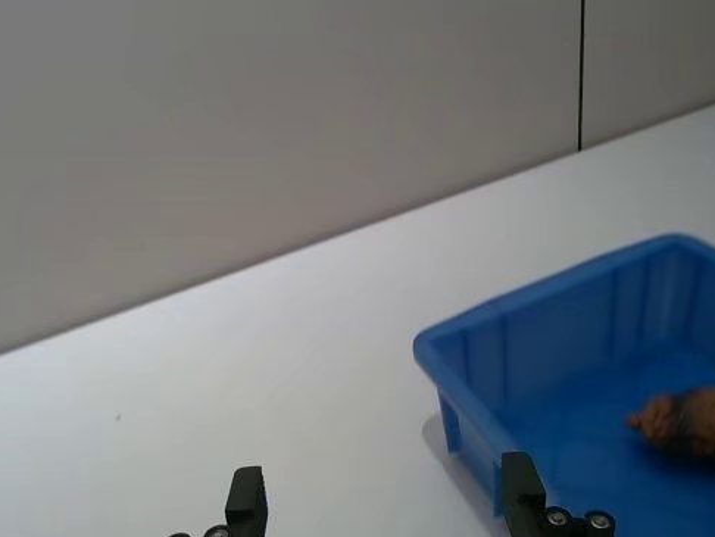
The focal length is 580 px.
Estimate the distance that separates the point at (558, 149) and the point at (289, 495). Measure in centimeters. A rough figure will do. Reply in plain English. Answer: 46 centimetres
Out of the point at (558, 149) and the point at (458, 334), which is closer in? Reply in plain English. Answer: The point at (458, 334), it seems.
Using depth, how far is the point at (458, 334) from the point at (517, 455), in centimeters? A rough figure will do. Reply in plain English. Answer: 11 centimetres or so.
